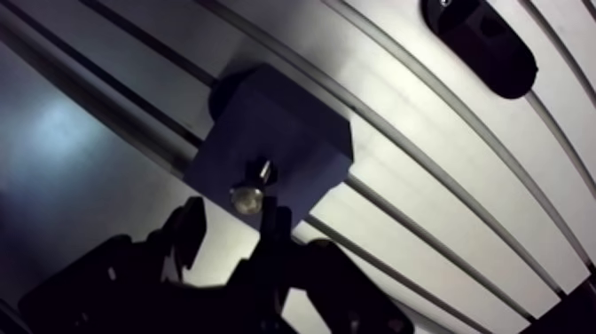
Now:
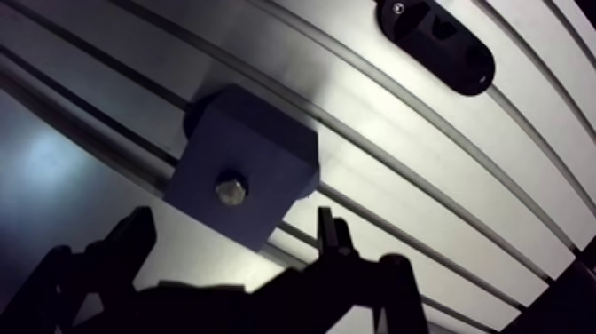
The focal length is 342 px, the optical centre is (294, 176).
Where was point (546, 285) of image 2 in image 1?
[558, 299]
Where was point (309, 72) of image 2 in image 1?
[347, 58]
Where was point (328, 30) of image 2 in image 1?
[371, 16]
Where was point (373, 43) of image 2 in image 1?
[416, 35]
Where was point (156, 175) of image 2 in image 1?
[174, 153]
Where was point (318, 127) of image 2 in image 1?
[351, 116]
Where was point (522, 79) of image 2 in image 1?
[561, 88]
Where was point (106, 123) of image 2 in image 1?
[125, 95]
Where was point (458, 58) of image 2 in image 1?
[502, 58]
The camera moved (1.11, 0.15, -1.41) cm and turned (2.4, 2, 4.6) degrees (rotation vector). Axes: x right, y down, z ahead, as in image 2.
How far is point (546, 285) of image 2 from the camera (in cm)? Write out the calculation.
Same point in image 1: (558, 299)
Lens distortion: too large to triangulate
Depth by eye ≈ 31.8 cm
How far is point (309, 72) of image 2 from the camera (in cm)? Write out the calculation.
Same point in image 1: (347, 58)
Lens distortion: too large to triangulate
Depth by eye ≈ 24.2 cm
